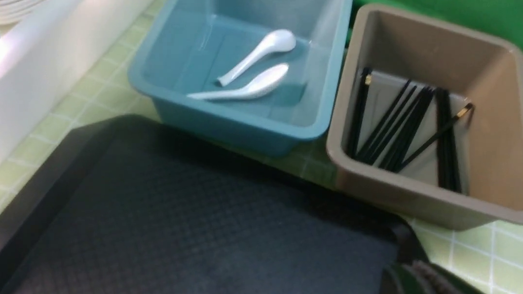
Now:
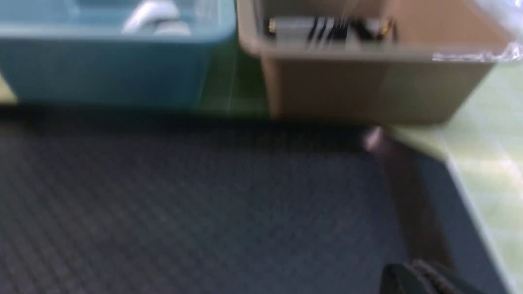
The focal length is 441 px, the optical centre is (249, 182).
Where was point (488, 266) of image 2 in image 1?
out of view
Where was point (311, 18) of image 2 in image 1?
[403, 79]
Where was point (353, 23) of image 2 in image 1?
[438, 93]
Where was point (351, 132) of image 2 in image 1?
[386, 221]
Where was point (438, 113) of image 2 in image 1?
[458, 224]
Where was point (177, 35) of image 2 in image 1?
[282, 131]
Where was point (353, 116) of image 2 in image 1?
[392, 208]
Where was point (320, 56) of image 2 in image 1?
[375, 178]
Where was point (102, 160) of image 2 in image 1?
[209, 193]
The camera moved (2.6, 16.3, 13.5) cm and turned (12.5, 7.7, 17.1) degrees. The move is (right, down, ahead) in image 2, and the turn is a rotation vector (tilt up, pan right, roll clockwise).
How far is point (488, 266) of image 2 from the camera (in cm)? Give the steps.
In image 1: out of view, so can't triangulate
Depth ≈ 25.0 cm
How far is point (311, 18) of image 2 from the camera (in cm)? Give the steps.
In image 1: (403, 79)
Lens distortion: small
Without the rotation = (403, 79) rotated by (-12.5, -7.7, -17.1) degrees = (315, 148)
Disparity in y = 148 - 18 = 130 px
Pixels from centre = 148 - 182 = -34 px
Depth = (focal length × move down - pixels from centre × move ahead) / disparity = (441 × 16.3 - (-34) × 13.5) / 130 = (7188.3 - (-459)) / 130 = 7647.3 / 130 = 58.8 cm
